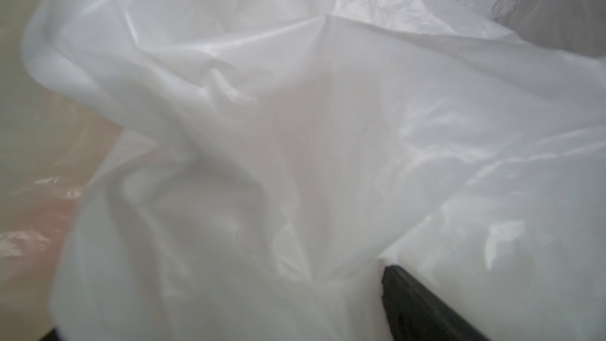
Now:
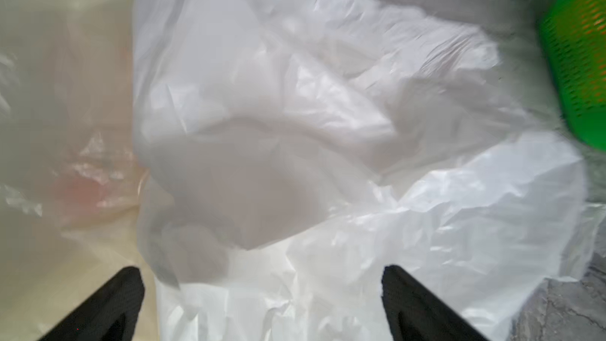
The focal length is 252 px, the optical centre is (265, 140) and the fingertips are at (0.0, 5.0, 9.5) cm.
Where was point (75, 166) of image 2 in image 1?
[41, 181]
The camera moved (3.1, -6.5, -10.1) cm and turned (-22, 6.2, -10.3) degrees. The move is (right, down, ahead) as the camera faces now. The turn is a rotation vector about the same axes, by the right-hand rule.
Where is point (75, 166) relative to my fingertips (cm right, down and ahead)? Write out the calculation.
Same point in image 1: (41, 181)
Lens distortion: small
Without the rotation = (41, 181) rotated by (22, -6.2, 10.3) degrees = (-21, 31)
Shift in y = 31 - 166 = -135 px
Pixels from centre = 31 - 140 = -109 px
Depth = (focal length * move down - pixels from centre * move ahead) / shift = (252 * (-6.5) - (-109) * (-10.1)) / (-135) = (-1638 - 1100.9) / (-135) = -2738.9 / (-135) = 20.3 cm
Right of the camera = (x - centre x) * depth / focal length = (75 - 265) * 20.3 / 252 = -15.3 cm
Down from the camera = (y - centre y) * depth / focal length = (166 - 140) * 20.3 / 252 = 2.1 cm
Offset = (right, down, depth) - fingertips = (-15.3, 2.1, 20.3) - (0.0, 5.0, 9.5) = (-15.3, -2.9, 10.8) cm
Would the fingertips close on that exact spot? no
